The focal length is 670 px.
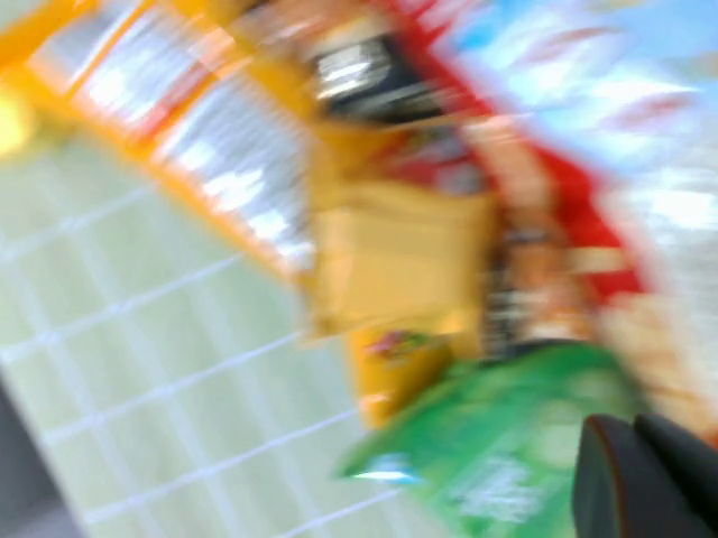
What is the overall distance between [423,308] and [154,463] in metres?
0.166

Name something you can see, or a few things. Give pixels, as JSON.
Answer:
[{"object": "green bag", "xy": [506, 447]}]

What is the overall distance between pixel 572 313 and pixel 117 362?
0.666 feet

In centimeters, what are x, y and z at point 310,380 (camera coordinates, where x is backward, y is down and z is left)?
(-31.7, 4.9, 1.8)

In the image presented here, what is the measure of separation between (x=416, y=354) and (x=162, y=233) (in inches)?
5.02

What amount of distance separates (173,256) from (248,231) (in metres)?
0.064

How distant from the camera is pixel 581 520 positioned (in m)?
0.112

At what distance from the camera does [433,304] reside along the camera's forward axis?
241 millimetres

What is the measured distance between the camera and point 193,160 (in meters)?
0.255

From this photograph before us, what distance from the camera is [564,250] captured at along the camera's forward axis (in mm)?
260

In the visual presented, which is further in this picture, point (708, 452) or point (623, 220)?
point (623, 220)

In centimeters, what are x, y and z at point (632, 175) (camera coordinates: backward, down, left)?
(-24.8, -3.7, -10.3)

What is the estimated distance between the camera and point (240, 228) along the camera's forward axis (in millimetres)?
257

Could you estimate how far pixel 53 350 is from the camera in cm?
31.5

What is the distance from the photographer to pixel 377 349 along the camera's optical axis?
0.261 m

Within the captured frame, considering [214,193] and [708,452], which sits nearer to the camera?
[708,452]

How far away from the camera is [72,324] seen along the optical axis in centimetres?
31.2
